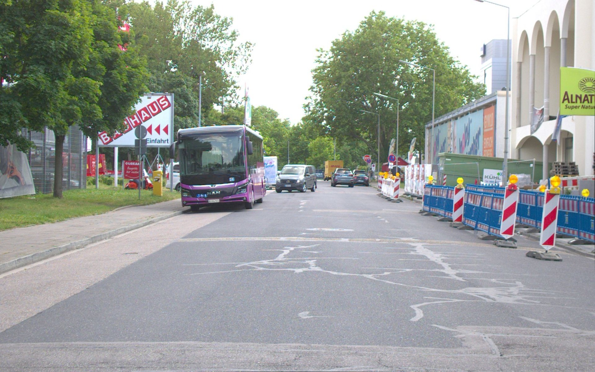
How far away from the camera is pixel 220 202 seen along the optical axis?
4011 centimetres

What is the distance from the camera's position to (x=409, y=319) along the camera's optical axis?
35.8ft

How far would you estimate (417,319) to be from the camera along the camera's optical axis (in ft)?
35.6

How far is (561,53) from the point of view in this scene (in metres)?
70.0

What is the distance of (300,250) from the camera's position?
19251 mm

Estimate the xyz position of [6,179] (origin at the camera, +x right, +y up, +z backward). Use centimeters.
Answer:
(-928, 7, -3405)

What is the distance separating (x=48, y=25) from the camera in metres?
31.4

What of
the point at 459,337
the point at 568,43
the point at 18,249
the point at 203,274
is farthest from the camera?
the point at 568,43

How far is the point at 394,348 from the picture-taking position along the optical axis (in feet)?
30.3

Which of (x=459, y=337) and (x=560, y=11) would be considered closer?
(x=459, y=337)

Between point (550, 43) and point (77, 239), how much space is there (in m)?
53.8

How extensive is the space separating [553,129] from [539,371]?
180 feet

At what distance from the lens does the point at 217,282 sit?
46.4 ft

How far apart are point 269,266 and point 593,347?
23.9 ft

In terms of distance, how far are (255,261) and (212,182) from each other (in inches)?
867

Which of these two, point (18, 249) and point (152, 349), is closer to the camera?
point (152, 349)

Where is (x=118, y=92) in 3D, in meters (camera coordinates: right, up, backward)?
(-6.68, 3.36, -40.04)

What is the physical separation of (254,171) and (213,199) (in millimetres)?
1856

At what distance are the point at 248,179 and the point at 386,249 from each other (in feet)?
64.7

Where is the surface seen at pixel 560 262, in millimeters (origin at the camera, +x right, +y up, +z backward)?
(4805, -1449, -19286)

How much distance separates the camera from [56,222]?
27564 mm

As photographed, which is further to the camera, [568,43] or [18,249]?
[568,43]

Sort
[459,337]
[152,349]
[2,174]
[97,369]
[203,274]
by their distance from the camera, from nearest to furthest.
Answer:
[97,369] → [152,349] → [459,337] → [203,274] → [2,174]
